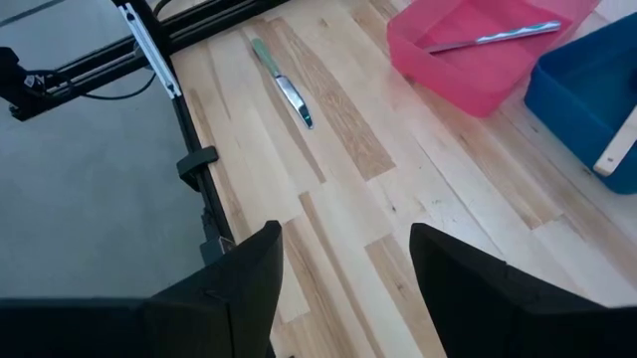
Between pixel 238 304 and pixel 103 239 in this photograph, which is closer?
pixel 238 304

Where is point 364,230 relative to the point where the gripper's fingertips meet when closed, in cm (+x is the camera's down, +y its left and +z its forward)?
(4.3, -4.4, 29.0)

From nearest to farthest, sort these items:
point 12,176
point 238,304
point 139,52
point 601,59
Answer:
point 238,304 < point 601,59 < point 139,52 < point 12,176

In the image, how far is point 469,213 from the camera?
0.387 metres

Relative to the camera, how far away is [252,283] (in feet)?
0.229

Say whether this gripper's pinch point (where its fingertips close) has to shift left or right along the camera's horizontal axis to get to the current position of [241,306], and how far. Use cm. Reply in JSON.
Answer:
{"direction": "left", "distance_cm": 2.6}

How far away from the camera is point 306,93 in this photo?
0.511 metres

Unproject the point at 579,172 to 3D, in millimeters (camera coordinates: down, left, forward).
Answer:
(-9, -313, 386)

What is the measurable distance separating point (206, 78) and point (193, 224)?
1031mm

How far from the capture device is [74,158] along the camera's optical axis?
175.0 centimetres

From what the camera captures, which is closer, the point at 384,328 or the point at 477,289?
the point at 477,289

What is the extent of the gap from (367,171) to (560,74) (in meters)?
0.293

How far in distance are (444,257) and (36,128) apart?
2.539 m

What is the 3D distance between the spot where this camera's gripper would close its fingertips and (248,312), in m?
0.050

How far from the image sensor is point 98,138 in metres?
1.787

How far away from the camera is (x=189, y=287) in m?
0.062

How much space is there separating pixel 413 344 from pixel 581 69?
430 millimetres

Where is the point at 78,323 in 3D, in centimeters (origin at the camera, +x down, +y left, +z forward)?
(1.6, 2.6, 3.5)

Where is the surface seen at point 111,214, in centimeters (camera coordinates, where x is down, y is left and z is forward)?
(16.5, 100.9, 154.5)

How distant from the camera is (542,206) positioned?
37.6 centimetres

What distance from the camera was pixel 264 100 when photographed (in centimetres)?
51.9

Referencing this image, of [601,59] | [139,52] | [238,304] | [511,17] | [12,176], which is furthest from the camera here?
[12,176]

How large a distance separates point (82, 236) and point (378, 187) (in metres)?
1.654

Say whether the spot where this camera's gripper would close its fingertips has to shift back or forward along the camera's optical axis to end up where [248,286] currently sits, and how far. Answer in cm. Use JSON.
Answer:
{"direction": "back", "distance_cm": 4.2}

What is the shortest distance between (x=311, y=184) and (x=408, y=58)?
0.227m

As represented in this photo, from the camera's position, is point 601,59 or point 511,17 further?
point 511,17

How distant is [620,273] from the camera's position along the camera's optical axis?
13.15 inches
